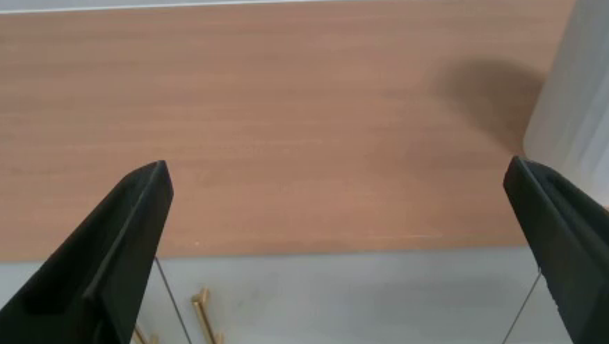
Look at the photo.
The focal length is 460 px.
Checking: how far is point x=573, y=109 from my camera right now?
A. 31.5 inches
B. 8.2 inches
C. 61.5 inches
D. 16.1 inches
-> D. 16.1 inches
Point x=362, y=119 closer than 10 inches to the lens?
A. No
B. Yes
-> A. No
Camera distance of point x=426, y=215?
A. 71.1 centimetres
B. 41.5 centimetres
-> B. 41.5 centimetres
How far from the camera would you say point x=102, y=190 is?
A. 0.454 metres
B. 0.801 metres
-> A. 0.454 metres
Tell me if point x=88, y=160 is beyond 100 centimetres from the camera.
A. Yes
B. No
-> B. No
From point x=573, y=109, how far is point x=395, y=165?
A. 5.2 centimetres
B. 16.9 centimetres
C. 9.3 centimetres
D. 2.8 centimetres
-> B. 16.9 centimetres
